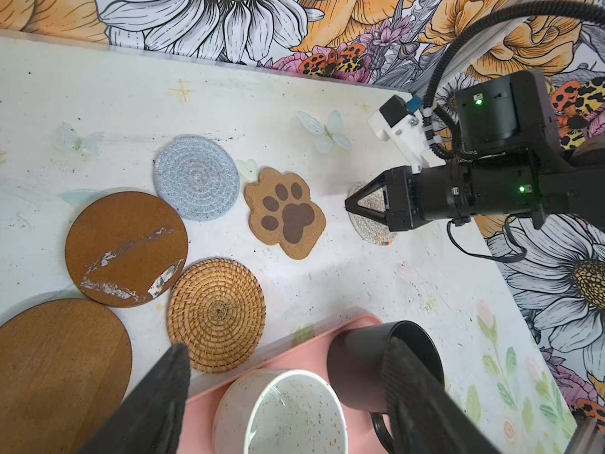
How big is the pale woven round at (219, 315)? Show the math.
Actual span ≈ 10.4 cm
Edge pixels: (167, 315), (265, 315)
Apparent span = 265 − 167 = 98 px
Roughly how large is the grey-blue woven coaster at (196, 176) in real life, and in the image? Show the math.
Actual span ≈ 10.4 cm
Edge pixels: (165, 148), (230, 208)
Apparent span = √((230 − 165)² + (208 − 148)²) = 88 px
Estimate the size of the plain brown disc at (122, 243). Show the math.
Actual span ≈ 10.7 cm
Edge pixels: (96, 201), (156, 296)
Apparent span = √((156 − 96)² + (296 − 201)²) = 112 px
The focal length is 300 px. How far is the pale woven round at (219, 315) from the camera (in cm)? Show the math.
Distance = focal length × actual span ÷ apparent span = 300 × 10.4 ÷ 98 = 31.8 cm
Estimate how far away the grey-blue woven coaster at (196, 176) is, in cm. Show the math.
Distance = focal length × actual span ÷ apparent span = 300 × 10.4 ÷ 88 = 35.5 cm
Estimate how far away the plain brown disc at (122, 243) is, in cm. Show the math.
Distance = focal length × actual span ÷ apparent span = 300 × 10.7 ÷ 112 = 28.7 cm
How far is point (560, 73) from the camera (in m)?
0.584
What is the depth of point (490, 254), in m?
0.640
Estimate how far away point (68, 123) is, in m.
0.332
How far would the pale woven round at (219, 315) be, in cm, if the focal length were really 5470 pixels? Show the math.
Distance = focal length × actual span ÷ apparent span = 5470 × 10.4 ÷ 98 = 580.5 cm
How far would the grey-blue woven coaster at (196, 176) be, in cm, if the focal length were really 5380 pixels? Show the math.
Distance = focal length × actual span ÷ apparent span = 5380 × 10.4 ÷ 88 = 635.8 cm
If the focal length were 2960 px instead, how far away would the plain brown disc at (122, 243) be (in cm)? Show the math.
Distance = focal length × actual span ÷ apparent span = 2960 × 10.7 ÷ 112 = 282.8 cm
